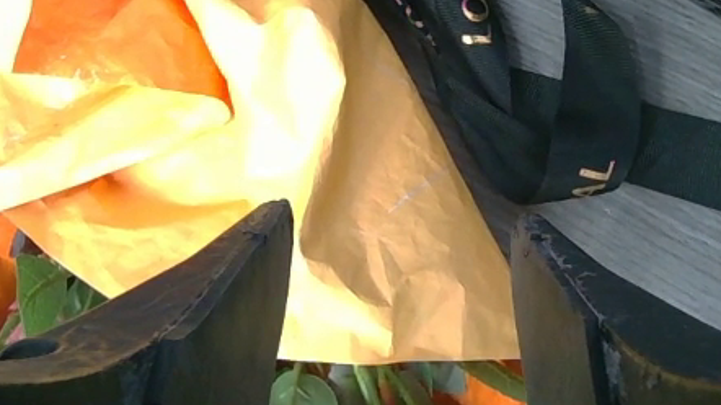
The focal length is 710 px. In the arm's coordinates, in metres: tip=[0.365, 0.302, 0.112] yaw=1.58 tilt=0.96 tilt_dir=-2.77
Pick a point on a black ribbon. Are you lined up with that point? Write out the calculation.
Black ribbon: at (568, 139)
Spot straight below the gripper: (524, 193)
Offset right in the picture ≈ 0.016 m
Offset up in the picture ≈ 0.017 m
Picture right, in the arm's axes = (cos(yaw), sin(yaw)) = (cos(1.58), sin(1.58)) = (-0.009, 1.000)
Picture up, in the arm's axes = (-sin(yaw), cos(yaw)) = (-1.000, -0.009)
Move = offset right × picture right + offset up × picture up = 0.016 × (-0.009, 1.000) + 0.017 × (-1.000, -0.009) = (-0.017, 0.016) m
New position = tip + move = (0.365, 0.302) + (-0.017, 0.016) = (0.348, 0.318) m
Length of the move = √((-0.017)² + 0.016²) = 0.023 m
Lined up (within 0.02 m)? 0.023 ≥ 0.02, so no
